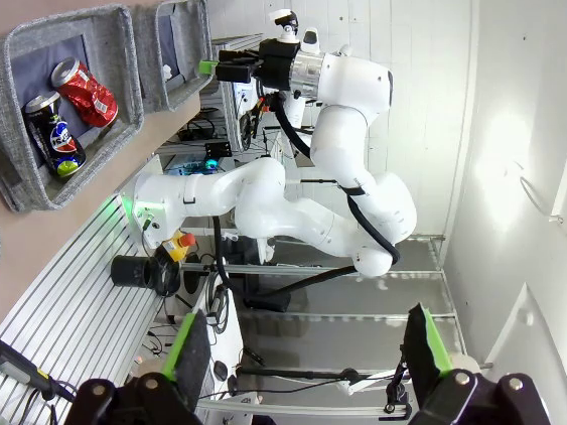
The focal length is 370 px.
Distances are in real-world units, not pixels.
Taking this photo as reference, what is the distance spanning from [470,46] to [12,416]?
3778 millimetres

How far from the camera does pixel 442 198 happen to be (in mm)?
3716

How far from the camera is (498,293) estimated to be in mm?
2528

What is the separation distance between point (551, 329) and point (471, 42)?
8.356 feet

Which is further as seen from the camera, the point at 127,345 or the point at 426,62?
the point at 426,62

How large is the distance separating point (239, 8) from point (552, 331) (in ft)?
11.874

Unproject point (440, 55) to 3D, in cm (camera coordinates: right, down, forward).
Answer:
(145.9, -147.3, 297.3)

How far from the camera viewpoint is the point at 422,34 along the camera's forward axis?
2.912m

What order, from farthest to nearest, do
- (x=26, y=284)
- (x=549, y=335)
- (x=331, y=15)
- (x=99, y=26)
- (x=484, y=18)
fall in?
(x=331, y=15)
(x=484, y=18)
(x=549, y=335)
(x=99, y=26)
(x=26, y=284)

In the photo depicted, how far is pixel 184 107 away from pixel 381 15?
8.998ft

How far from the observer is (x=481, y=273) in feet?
9.448

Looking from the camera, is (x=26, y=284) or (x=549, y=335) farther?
(x=549, y=335)

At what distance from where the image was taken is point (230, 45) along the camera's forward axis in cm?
178.3

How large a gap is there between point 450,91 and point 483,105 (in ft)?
1.369

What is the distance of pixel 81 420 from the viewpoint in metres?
0.074

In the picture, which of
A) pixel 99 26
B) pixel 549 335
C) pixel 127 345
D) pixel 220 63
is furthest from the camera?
pixel 549 335

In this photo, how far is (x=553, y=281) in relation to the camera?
1764 millimetres

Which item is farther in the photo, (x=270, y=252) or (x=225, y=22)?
(x=225, y=22)

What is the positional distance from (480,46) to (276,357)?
11.034 feet

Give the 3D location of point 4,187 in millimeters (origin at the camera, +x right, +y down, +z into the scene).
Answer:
(-340, -33, 351)

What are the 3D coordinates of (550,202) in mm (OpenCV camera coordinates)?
(1641, -72, 1820)

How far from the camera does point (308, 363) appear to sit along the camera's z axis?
301.7cm

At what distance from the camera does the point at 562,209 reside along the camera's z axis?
5.547ft
